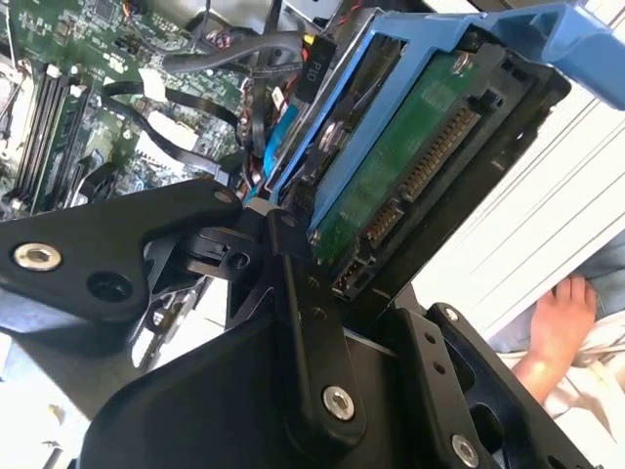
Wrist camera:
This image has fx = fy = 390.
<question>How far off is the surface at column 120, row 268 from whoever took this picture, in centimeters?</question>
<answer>7.1</answer>
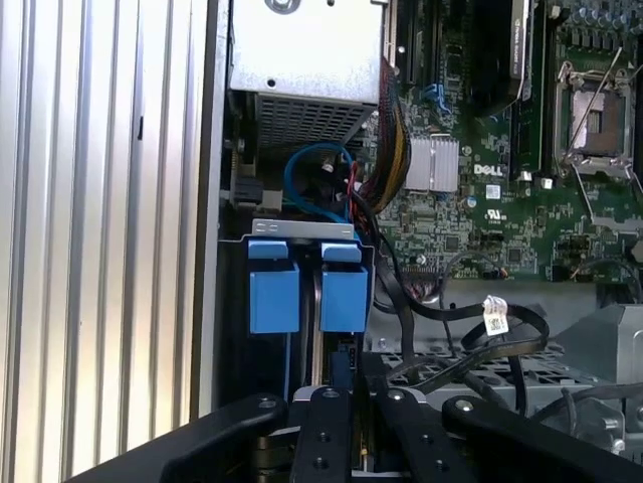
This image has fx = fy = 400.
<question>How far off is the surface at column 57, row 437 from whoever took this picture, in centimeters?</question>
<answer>30.1</answer>
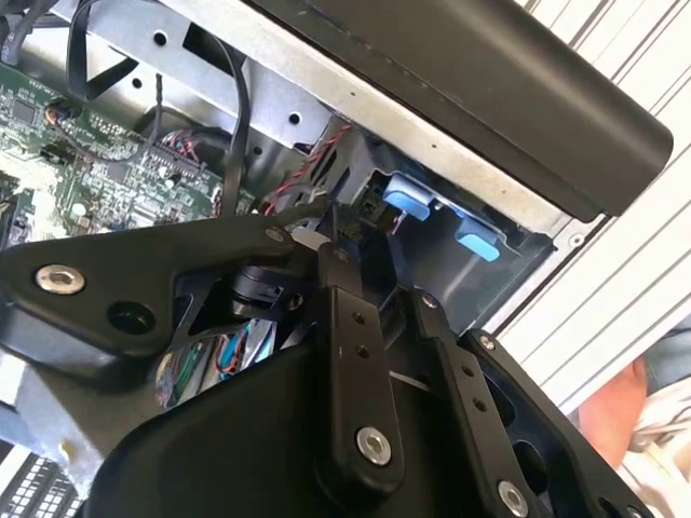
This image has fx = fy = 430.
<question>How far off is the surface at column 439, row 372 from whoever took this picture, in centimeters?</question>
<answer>9.1</answer>
